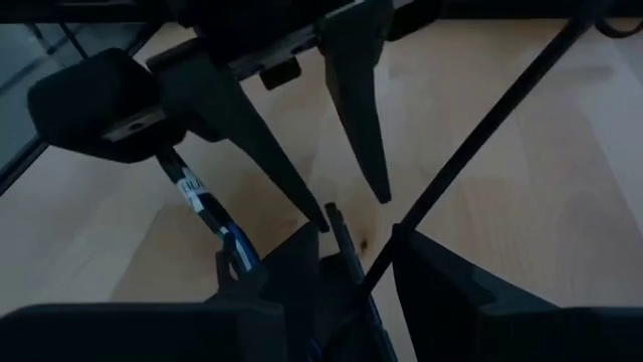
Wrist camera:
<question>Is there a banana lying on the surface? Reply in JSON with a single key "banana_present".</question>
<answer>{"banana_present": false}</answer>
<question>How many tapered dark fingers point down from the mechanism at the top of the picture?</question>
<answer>Two tapered dark fingers point down from it.</answer>
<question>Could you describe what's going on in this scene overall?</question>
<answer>Dark mechanical parts, including what look like gripper fingers, are seen close up over a pale wood-look surface. A cable and a thin black rod or cord cross the view, and more dark parts fill the bottom edge. The lighting is quite dim.</answer>
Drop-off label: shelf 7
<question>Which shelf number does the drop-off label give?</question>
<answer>Shelf 7</answer>
<question>How far would my fingertips travel in a straight line to get to the narrow black strip at <347, 247>?</question>
<answer>4.8 cm</answer>
